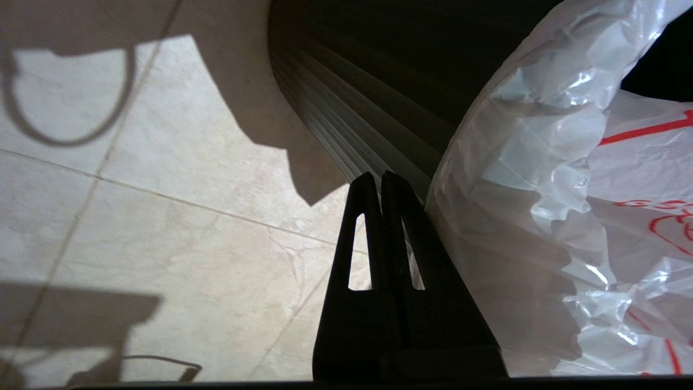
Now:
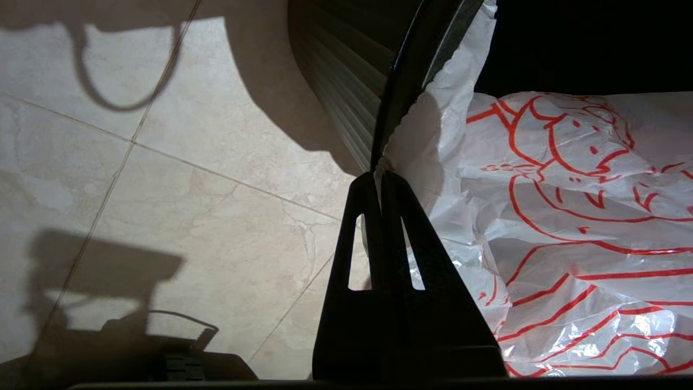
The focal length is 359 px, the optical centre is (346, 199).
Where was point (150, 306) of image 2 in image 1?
[124, 352]
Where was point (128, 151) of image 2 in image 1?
[92, 187]
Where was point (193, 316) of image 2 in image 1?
[173, 357]
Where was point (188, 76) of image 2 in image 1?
[161, 101]
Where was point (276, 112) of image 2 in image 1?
[261, 136]
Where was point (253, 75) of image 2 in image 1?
[234, 97]
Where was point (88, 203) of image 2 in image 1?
[45, 249]
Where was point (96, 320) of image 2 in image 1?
[59, 376]
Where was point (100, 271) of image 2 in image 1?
[63, 321]
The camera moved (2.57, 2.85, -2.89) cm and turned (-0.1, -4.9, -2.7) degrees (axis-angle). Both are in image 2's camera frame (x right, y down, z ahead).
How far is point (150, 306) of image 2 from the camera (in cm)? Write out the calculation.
Same point in image 1: (124, 352)
Lens distortion: small
Without the rotation = (124, 352) rotated by (0.1, 4.9, 2.7) degrees = (158, 335)
Shift in y = 335 − 306 = 29 px
Pixels from centre = 335 − 199 = 136 px
Depth = (focal length × move down − pixels from centre × move ahead) ÷ shift = (359 × 2.85 − 136 × (-2.89)) ÷ 29 = (1023.15 − (-393.04)) ÷ 29 = 1416.19 ÷ 29 = 48.8 cm
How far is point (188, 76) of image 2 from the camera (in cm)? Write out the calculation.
Same point in image 1: (161, 101)
Lens distortion: small
Without the rotation = (161, 101) rotated by (0.1, 4.9, 2.7) degrees = (203, 97)
Shift in y = 97 − 76 = 21 px
Pixels from centre = 97 − 199 = -102 px
Depth = (focal length × move down − pixels from centre × move ahead) ÷ shift = (359 × 2.85 − (-102) × (-2.89)) ÷ 21 = (1023.15 − 294.78) ÷ 21 = 728.37 ÷ 21 = 34.7 cm
